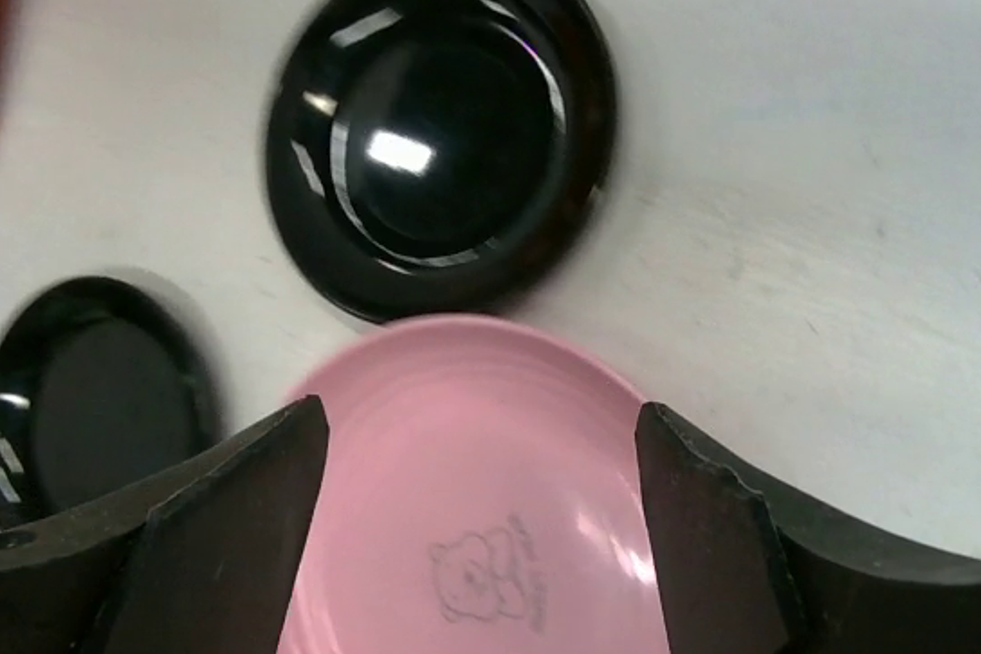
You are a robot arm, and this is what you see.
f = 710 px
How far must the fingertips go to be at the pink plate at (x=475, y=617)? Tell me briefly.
It measures 15.4 cm.
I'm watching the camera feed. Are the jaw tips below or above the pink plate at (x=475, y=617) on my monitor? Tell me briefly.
In the photo, the jaw tips are above the pink plate at (x=475, y=617).
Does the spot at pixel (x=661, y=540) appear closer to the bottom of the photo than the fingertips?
Yes.
